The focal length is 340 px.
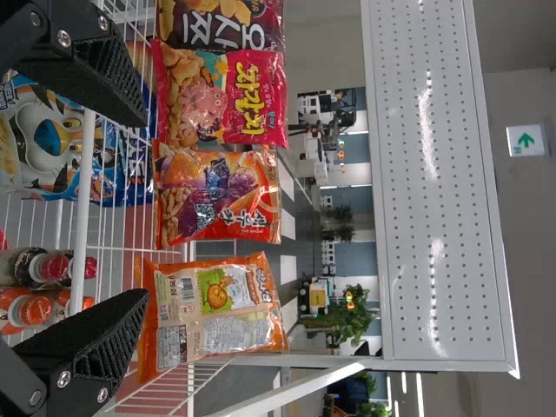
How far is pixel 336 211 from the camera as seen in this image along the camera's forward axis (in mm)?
8417

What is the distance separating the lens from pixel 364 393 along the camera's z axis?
4.108 meters

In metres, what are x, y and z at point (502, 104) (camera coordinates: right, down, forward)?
(1.563, -0.723, 2.402)

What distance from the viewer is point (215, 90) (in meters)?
0.564

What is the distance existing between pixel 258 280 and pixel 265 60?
0.391 metres

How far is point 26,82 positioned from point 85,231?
31.8cm

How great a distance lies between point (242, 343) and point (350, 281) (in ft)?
26.006

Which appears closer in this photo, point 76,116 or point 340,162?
point 76,116

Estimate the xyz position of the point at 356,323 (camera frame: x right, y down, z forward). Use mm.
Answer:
(1718, 2700, 7851)

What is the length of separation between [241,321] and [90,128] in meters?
0.336

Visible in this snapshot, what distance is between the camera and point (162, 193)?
533mm

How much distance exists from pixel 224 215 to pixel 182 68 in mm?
245

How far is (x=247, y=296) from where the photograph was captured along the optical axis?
1.770 ft

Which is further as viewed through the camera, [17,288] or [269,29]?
[269,29]

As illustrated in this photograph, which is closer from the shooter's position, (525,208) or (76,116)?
(76,116)

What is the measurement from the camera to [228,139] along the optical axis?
0.594 meters

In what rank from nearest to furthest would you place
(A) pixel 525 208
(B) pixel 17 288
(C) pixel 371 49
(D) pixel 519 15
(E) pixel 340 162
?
(B) pixel 17 288
(C) pixel 371 49
(D) pixel 519 15
(A) pixel 525 208
(E) pixel 340 162

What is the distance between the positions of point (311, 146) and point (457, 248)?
7.015 metres

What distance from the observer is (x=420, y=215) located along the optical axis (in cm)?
55.5

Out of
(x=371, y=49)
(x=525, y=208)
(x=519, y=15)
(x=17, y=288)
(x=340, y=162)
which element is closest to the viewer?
(x=17, y=288)

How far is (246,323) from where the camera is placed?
1.719ft

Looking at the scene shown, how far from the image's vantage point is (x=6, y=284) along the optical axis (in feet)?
1.636

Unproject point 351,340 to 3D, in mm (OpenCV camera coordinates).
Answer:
(1586, 3077, 7782)
